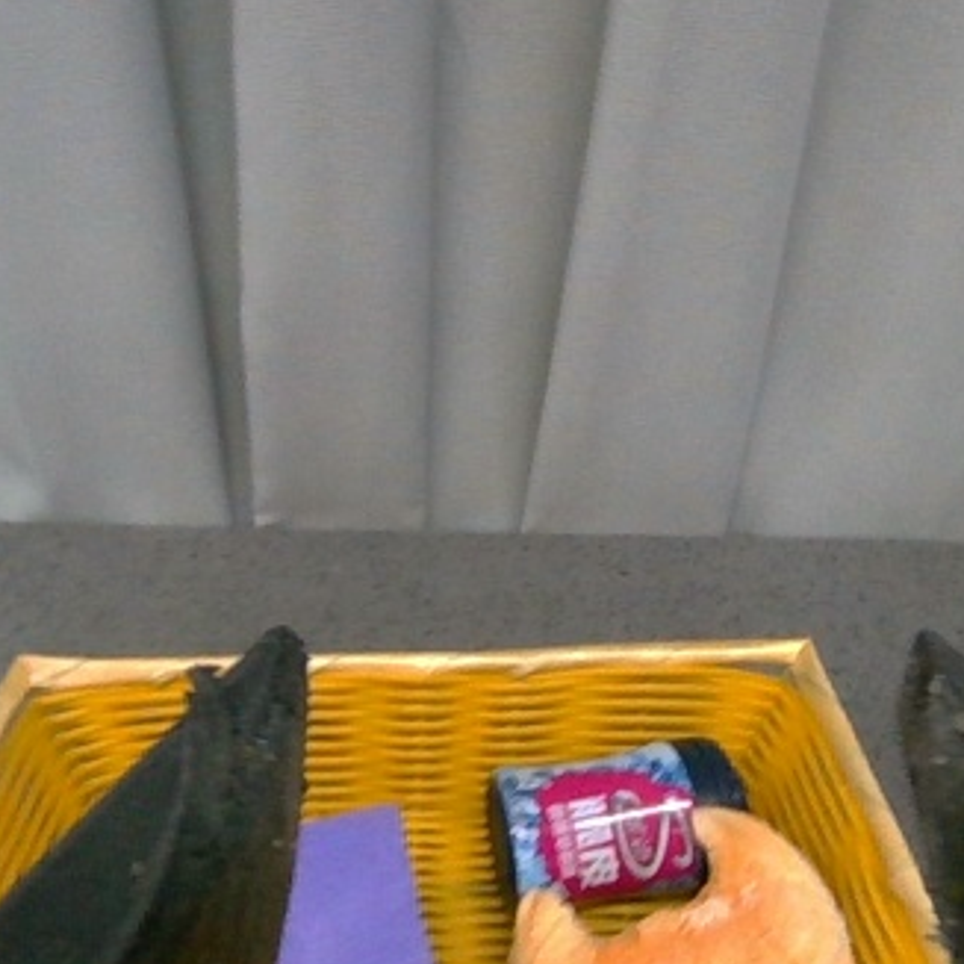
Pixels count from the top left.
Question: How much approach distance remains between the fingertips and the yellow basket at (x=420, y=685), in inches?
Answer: The yellow basket at (x=420, y=685): 9.0 inches.

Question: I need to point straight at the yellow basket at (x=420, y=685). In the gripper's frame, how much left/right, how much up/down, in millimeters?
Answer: Shift 30 millimeters left and 199 millimeters down.

